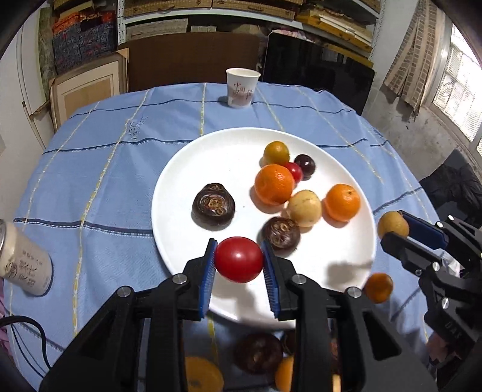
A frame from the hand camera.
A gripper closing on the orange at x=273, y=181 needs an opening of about 4 centimetres.
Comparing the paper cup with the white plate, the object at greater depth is the paper cup.
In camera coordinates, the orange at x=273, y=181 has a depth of 19 centimetres.
